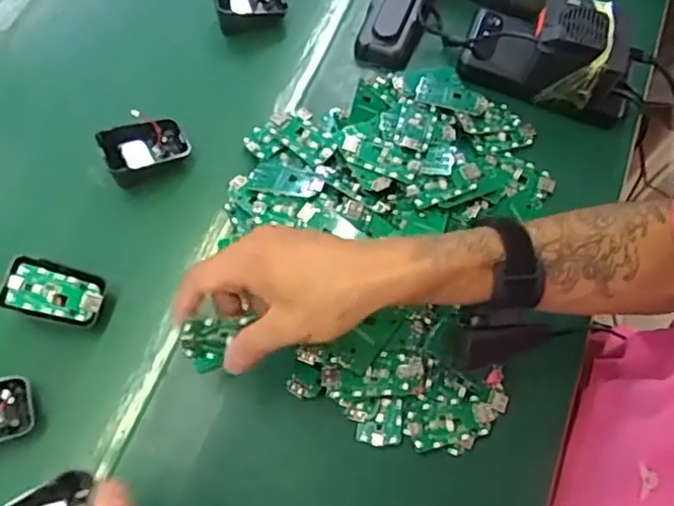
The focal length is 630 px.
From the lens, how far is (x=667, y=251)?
0.405m

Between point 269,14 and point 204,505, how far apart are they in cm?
42.9

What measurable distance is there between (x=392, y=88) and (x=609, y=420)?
0.328 meters

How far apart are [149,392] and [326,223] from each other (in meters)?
0.186

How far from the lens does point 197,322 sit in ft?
1.341

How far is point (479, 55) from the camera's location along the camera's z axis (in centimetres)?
56.9

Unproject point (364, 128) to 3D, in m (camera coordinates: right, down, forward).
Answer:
(0.023, -0.107, 0.533)

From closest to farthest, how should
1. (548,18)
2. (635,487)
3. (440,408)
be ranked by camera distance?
1. (635,487)
2. (440,408)
3. (548,18)

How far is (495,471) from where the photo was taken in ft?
1.781

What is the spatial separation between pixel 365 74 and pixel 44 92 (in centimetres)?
45.2

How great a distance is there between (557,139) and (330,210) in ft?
0.759

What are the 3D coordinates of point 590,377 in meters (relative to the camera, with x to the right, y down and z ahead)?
(0.218, 0.107, 0.540)

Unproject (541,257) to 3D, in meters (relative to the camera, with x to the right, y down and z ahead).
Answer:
(0.132, 0.002, 0.403)

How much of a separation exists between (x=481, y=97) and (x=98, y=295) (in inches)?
14.21

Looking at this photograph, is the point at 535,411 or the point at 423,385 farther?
the point at 535,411

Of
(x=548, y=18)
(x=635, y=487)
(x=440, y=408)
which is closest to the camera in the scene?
(x=635, y=487)

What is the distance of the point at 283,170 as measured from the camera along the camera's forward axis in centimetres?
53.0

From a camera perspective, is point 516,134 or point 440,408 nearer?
point 440,408

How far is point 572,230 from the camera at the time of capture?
0.403 metres

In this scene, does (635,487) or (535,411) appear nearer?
(635,487)

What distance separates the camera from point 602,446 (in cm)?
43.6

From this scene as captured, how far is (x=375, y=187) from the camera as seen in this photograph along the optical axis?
1.681 ft

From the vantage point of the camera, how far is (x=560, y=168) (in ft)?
1.838
